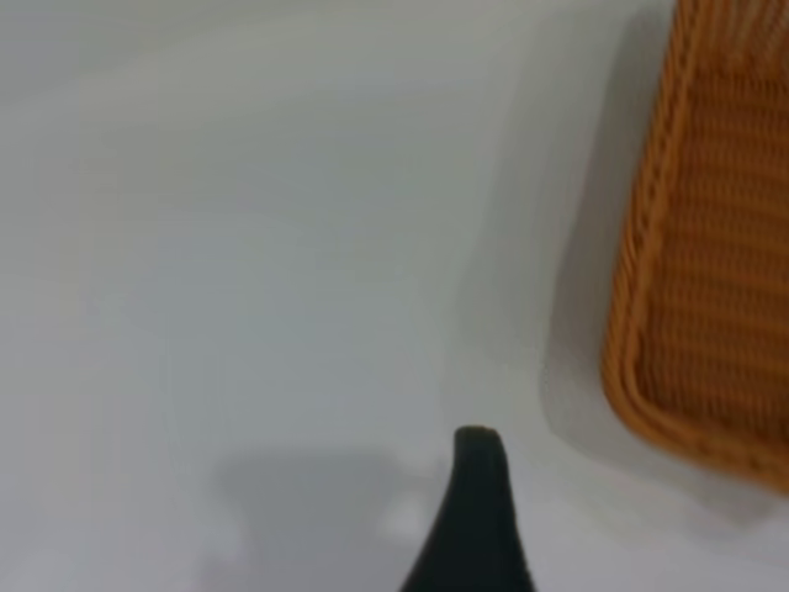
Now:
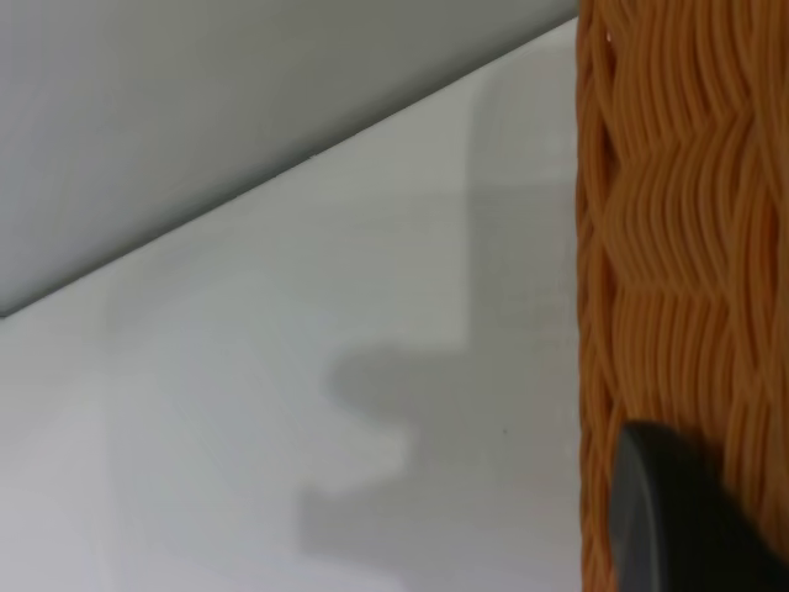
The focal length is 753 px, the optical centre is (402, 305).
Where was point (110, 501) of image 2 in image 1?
[286, 84]
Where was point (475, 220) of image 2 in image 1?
[590, 23]
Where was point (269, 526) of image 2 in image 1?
[382, 141]
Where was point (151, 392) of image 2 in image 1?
[338, 33]
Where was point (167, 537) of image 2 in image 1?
[314, 119]
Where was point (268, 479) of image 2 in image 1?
[393, 114]
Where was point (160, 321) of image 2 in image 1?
out of view
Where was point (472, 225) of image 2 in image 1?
[587, 25]
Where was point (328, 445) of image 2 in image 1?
[439, 112]
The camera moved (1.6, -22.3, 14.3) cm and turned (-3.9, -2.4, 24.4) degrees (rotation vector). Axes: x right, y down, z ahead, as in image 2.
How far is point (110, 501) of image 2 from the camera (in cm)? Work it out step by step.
Match in image 1: (286, 84)
Lens distortion: small
Corrected for the turn = (286, 84) rotated by (3.9, 2.4, -24.4) degrees = (223, 93)
Disparity in y = 93 - 501 = -408 px
Pixels from centre = 93 - 305 = -212 px
Depth = (focal length * move down - pixels from centre * move ahead) / disparity = (753 * (-22.3) - (-212) * 14.3) / (-408) = (-16791.9 - (-3031.6)) / (-408) = -13760.3 / (-408) = 33.7 cm
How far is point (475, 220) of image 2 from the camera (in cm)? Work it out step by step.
Match in image 1: (590, 23)
Lens distortion: small
Corrected for the turn = (590, 23) rotated by (3.9, 2.4, -24.4) degrees = (479, -100)
Disparity in y = -100 - 220 = -320 px
Pixels from centre = -100 - 305 = -405 px
Depth = (focal length * move down - pixels from centre * move ahead) / disparity = (753 * (-22.3) - (-405) * 14.3) / (-320) = (-16791.9 - (-5791.5)) / (-320) = -11000.4 / (-320) = 34.4 cm
